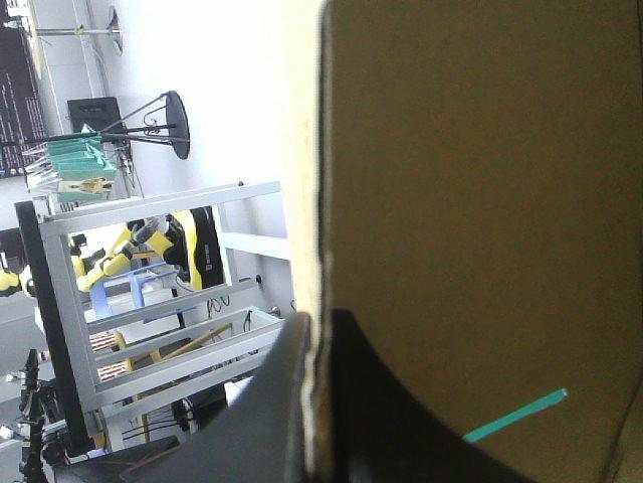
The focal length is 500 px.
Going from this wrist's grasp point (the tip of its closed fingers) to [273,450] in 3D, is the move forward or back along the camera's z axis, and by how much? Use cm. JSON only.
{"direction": "back", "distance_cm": 5.5}

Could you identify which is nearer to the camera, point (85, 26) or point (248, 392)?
point (248, 392)

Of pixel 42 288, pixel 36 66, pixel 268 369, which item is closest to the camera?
pixel 268 369

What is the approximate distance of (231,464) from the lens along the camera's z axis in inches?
2.42

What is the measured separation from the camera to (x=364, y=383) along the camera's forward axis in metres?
0.083

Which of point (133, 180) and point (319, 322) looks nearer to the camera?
point (319, 322)

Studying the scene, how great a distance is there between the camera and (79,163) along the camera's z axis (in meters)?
3.370

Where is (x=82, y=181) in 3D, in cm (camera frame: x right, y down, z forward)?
(-159.4, -24.0, 340.2)

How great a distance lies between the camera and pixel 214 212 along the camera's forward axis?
3459 mm

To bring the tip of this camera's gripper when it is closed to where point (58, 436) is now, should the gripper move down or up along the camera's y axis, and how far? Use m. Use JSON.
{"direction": "down", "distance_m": 0.668}

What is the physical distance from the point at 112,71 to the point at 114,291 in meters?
2.411

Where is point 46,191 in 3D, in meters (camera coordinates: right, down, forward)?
(-1.856, -0.173, 3.439)

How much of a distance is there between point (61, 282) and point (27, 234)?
174mm

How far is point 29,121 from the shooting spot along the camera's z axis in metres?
4.510

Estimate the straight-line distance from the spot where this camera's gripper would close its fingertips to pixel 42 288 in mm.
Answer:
1555

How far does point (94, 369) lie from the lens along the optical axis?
157.1cm

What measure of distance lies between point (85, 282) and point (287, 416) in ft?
11.843

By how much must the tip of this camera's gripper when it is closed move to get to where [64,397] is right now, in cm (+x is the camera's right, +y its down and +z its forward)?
(-75.4, 50.8, 137.5)

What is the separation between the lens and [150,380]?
5.755 feet

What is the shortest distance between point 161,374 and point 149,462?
0.441 m

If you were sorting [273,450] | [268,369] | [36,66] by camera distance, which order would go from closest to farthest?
[273,450] → [268,369] → [36,66]

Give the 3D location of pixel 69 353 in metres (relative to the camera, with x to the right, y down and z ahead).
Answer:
(-0.745, 0.412, 1.509)

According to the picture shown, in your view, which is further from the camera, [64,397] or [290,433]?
[64,397]

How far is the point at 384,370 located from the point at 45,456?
74.17 inches

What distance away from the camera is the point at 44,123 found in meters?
4.588

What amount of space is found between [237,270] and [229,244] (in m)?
0.213

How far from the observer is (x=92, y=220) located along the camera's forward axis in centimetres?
170.6
